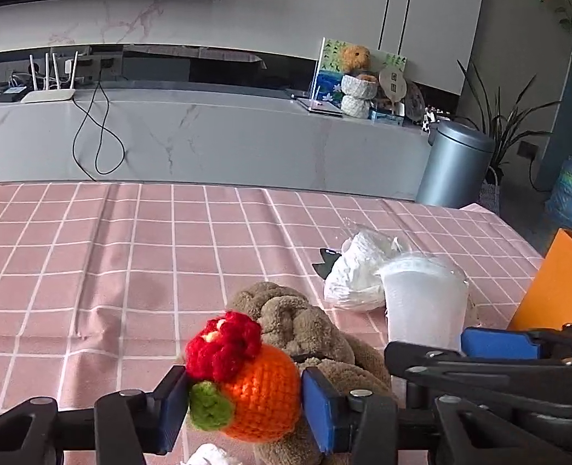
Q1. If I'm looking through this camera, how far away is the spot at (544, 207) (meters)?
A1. ~2.205m

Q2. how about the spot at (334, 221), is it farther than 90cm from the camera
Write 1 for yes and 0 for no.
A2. 0

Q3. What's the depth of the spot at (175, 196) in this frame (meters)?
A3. ~0.454m

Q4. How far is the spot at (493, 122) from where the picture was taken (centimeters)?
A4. ~164.8cm

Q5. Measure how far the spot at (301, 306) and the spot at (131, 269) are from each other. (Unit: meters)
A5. ~0.161m

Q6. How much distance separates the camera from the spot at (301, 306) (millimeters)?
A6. ~236mm

